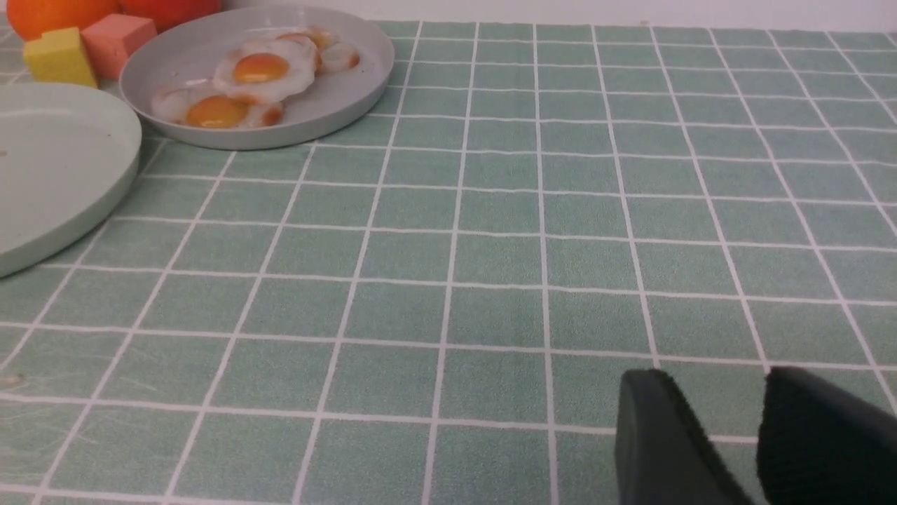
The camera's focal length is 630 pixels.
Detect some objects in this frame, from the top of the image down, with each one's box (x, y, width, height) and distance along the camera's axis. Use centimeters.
1. gray plate: [119, 4, 276, 146], 47.7 cm
2. pink block: [81, 14, 76, 66], 44.6 cm
3. yellow block: [23, 27, 75, 61], 43.1 cm
4. fried egg: [277, 27, 83, 48], 47.9 cm
5. fried egg: [212, 37, 109, 68], 43.5 cm
6. fried egg: [151, 81, 133, 48], 42.0 cm
7. white plate: [0, 83, 142, 194], 39.1 cm

